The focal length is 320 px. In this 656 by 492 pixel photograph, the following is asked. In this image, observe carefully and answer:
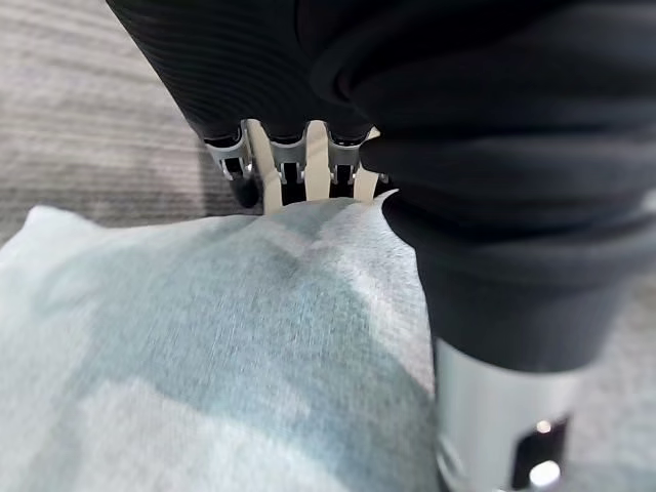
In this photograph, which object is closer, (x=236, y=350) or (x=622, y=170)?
(x=622, y=170)

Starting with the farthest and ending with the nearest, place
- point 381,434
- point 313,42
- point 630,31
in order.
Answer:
1. point 381,434
2. point 313,42
3. point 630,31

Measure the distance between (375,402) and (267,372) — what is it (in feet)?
0.12

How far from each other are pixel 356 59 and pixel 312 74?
1.4cm

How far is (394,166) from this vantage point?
66mm

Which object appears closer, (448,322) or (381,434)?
(448,322)

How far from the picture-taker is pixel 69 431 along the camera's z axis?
4.21 inches

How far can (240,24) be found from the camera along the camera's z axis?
6.6cm

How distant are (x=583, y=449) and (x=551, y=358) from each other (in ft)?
0.13

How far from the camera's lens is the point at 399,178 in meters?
0.07

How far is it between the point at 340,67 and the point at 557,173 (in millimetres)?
43

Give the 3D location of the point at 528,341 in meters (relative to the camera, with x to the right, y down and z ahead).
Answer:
(0.037, 0.015, 0.062)

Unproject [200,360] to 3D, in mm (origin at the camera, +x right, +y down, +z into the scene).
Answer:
(-47, 33, 112)

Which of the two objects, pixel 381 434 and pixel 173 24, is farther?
pixel 381 434

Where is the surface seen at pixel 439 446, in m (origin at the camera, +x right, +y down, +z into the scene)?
(0.027, 0.047, 0.083)

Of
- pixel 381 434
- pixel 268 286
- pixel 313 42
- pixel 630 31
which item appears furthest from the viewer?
pixel 268 286

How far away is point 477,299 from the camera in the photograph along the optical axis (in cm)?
6.3

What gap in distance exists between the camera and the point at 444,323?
7.2 cm

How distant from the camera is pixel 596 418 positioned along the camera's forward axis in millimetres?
84

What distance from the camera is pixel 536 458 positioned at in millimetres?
70

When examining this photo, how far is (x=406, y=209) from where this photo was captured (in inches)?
2.88

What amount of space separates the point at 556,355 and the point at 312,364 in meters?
0.07
